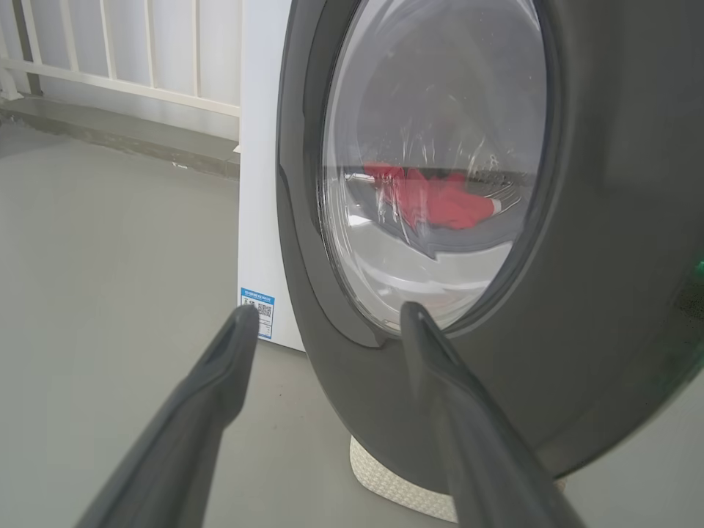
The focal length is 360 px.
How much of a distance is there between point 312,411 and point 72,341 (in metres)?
0.45

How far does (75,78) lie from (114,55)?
20.9cm

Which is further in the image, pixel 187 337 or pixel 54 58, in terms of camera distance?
pixel 54 58

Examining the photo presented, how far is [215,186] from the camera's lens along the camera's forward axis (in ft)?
3.94

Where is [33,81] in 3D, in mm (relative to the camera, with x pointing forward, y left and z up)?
(1286, 1270, 732)

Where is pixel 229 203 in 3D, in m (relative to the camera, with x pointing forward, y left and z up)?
(1.141, 0.402, 0.195)

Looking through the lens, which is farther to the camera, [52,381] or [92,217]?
[92,217]

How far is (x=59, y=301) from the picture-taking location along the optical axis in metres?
0.68

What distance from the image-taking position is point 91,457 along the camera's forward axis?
0.47 m

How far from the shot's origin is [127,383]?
0.57 metres

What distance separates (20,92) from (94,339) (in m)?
1.37

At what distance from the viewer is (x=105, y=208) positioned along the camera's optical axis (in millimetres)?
987

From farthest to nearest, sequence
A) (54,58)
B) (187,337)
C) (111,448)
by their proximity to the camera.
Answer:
(54,58), (187,337), (111,448)

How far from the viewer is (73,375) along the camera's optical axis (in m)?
0.56

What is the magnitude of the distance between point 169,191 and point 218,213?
20.9 centimetres

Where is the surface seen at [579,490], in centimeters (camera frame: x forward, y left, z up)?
(59.5, -36.4, -36.5)

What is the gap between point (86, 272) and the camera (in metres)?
0.77

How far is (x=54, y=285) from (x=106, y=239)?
0.19 m

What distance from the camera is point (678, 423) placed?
767 mm

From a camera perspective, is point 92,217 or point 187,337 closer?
point 187,337

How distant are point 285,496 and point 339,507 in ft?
0.25

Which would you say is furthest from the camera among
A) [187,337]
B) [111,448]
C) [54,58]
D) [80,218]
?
[54,58]

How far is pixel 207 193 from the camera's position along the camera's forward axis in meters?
1.15
